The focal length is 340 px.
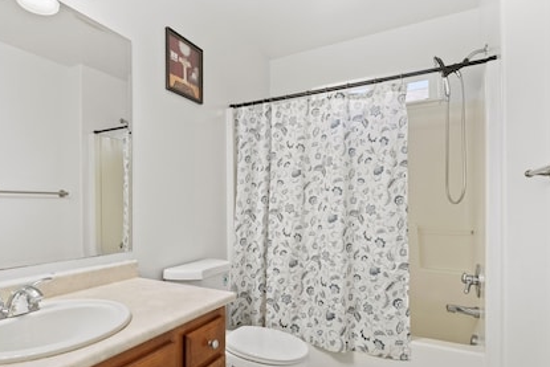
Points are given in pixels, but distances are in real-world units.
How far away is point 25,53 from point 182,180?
0.98 meters

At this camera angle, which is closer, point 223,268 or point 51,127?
point 51,127

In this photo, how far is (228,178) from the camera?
94.7 inches

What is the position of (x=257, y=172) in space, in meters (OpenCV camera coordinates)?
(-0.14, -0.06, 2.34)

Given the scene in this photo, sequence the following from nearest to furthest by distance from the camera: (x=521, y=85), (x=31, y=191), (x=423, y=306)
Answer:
(x=31, y=191) → (x=521, y=85) → (x=423, y=306)

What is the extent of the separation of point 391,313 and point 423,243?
3.24 ft

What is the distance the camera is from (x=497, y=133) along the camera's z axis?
1.87m

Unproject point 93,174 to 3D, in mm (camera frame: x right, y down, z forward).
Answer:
(-781, -39, 1372)

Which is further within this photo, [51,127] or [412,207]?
[412,207]

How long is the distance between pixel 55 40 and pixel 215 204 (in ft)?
4.28

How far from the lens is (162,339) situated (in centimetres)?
96

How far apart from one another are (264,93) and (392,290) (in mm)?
1889

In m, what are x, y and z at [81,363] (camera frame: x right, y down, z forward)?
(-0.43, 0.40, 0.67)

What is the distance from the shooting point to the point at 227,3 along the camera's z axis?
7.49 ft

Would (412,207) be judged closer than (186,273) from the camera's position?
No

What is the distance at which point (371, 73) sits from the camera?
2.85 meters

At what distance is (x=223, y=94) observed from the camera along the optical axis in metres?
2.41

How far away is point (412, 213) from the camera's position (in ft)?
9.24

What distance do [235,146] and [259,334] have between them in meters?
1.26

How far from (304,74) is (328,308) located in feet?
6.27

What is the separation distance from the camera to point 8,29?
1.12 metres

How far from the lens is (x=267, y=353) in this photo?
1.64 m

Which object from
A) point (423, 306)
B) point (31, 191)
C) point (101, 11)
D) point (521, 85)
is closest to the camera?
point (31, 191)
